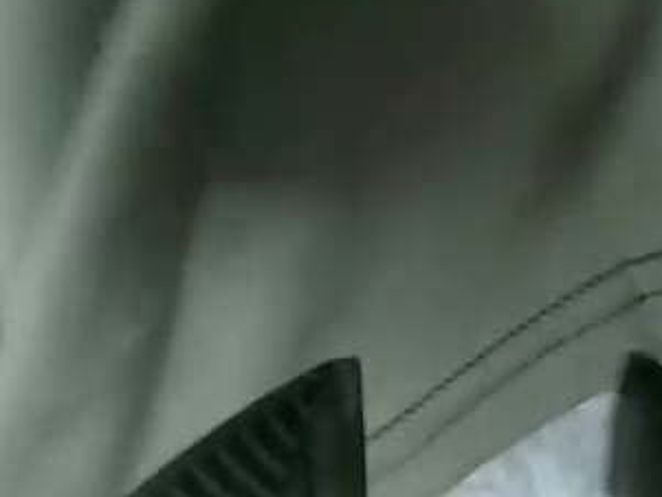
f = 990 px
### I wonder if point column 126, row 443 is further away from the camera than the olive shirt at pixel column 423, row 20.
Yes.

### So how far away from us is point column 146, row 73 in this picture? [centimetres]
Point column 146, row 73 sits about 17.3 cm away.

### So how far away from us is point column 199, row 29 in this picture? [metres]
Depth: 0.171 m.

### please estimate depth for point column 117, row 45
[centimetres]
It's roughly 17.3 cm from the lens.

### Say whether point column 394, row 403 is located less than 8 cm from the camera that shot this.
No.

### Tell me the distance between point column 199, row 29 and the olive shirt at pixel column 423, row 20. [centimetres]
Roughly 3.8 cm.

